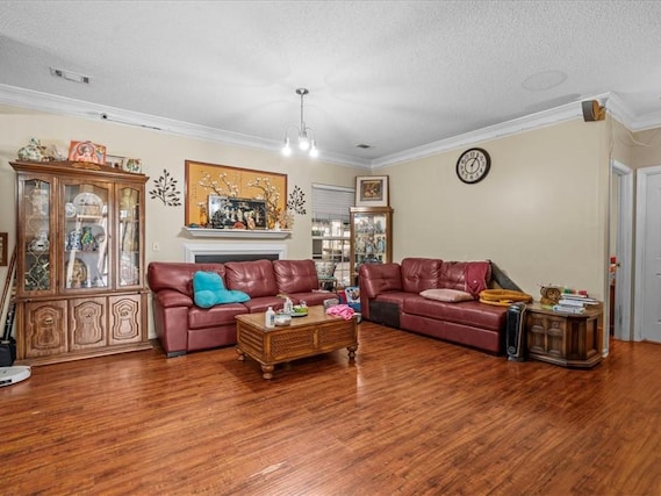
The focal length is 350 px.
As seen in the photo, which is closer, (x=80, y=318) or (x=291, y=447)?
(x=291, y=447)

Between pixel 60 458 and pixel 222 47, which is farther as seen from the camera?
pixel 222 47

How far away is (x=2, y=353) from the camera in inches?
125

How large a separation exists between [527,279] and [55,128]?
5651mm

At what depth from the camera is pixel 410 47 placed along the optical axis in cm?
271

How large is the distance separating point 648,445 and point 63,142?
5617mm

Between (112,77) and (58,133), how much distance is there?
1.14 metres

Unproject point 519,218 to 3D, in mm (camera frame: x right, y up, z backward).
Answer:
(2362, 360, -4371)

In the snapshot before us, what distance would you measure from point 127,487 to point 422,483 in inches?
56.9

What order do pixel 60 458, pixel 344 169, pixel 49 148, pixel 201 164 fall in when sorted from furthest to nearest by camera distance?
pixel 344 169, pixel 201 164, pixel 49 148, pixel 60 458

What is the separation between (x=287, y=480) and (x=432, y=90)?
3440mm

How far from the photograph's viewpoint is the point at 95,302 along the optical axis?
367 centimetres

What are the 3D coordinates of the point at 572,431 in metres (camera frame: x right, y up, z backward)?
(1.53, -1.16, -2.22)

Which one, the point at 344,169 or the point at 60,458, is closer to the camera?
the point at 60,458

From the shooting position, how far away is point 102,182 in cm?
378

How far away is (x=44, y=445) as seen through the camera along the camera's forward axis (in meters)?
2.09

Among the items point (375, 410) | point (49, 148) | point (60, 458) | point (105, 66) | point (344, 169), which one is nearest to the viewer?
point (60, 458)

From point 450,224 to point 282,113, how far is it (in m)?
2.85

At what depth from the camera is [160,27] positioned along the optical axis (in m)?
2.49

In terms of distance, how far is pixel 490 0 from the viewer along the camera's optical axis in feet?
7.17

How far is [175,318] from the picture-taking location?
367 centimetres

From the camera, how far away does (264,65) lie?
3.01m

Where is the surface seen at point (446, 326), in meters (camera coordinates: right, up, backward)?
(1.35, -0.92, -4.09)
